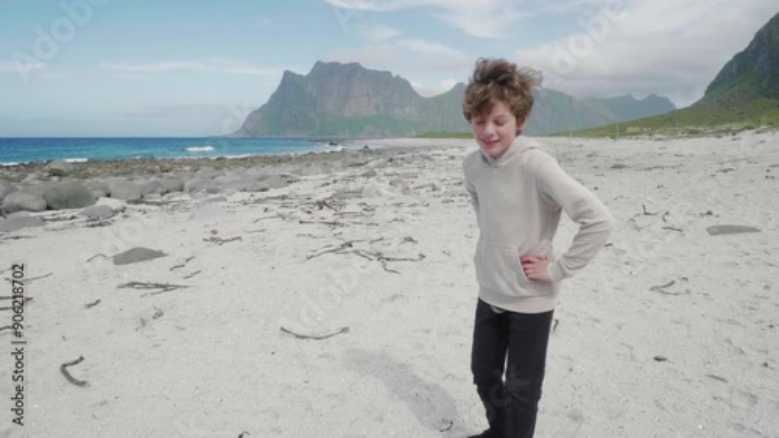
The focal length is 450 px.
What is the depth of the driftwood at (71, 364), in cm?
351.0
